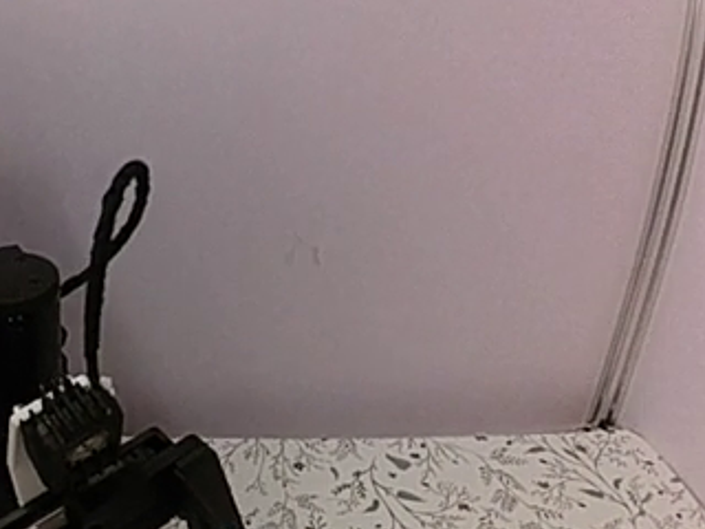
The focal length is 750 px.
* **farther from lens, point 60,122 or point 188,510:** point 60,122
* **point 624,382/point 415,45 closer to camera:** point 415,45
* **extra depth of point 532,426 over point 529,80:** 19.3 cm
* **point 615,155 z-depth:** 87.4 cm
* **dist point 415,45 to point 188,510:** 56.4 cm
